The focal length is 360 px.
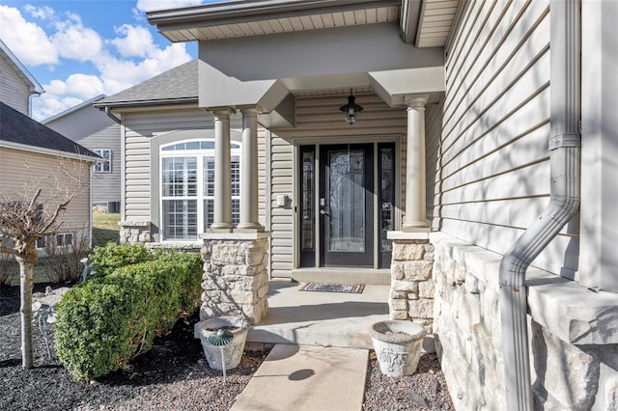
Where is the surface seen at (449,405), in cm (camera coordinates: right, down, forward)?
(94, 134, 243)

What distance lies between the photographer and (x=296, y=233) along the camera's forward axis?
544 cm

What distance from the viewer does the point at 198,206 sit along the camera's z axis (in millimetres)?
6254

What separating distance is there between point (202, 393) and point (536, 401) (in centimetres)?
222

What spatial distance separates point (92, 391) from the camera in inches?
105

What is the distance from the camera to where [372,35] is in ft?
11.0

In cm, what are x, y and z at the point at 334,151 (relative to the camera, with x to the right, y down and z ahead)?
(38, -79, 537)

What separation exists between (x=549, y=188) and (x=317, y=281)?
419 cm

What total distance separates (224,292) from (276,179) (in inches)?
93.2

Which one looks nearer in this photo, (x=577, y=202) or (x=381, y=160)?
(x=577, y=202)

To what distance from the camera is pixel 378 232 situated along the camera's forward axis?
5.22m

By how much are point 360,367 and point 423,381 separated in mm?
483

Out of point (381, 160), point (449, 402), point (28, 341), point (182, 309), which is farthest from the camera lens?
point (381, 160)

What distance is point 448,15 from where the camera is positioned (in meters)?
2.83

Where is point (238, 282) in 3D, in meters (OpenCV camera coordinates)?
(-0.69, 0.74, 3.52)

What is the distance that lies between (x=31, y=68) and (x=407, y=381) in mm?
16636

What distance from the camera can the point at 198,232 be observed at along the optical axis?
20.5 ft

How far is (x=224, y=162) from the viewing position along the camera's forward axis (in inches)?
148

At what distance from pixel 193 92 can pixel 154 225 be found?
94.7 inches

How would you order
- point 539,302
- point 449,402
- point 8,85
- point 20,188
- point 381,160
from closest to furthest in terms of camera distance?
point 539,302 → point 449,402 → point 381,160 → point 20,188 → point 8,85

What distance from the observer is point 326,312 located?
3828 mm

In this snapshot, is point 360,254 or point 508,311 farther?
point 360,254

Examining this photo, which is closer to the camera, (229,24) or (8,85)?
(229,24)
